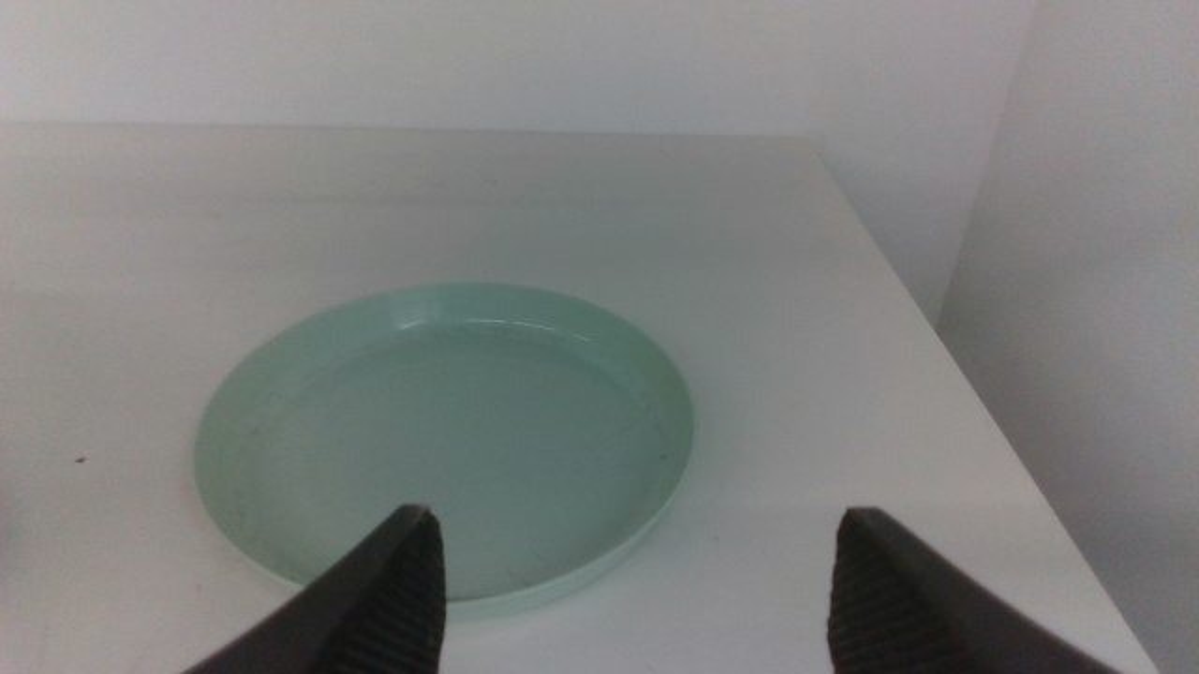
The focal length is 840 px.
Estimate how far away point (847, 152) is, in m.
0.636
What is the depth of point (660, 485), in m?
0.315
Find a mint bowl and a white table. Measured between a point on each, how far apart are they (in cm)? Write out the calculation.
Mint bowl: pixel (450, 433), depth ≈ 34.2 cm
White table: pixel (785, 246), depth ≈ 48.6 cm
Difference in the image plane ≈ 19.3 cm
Depth difference = 48.6 - 34.2 = 14.4 cm
Total distance = √(difference in the image plane² + depth difference²) = √(19.3² + 14.4²) = 24.1 cm
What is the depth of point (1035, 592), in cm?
28.3
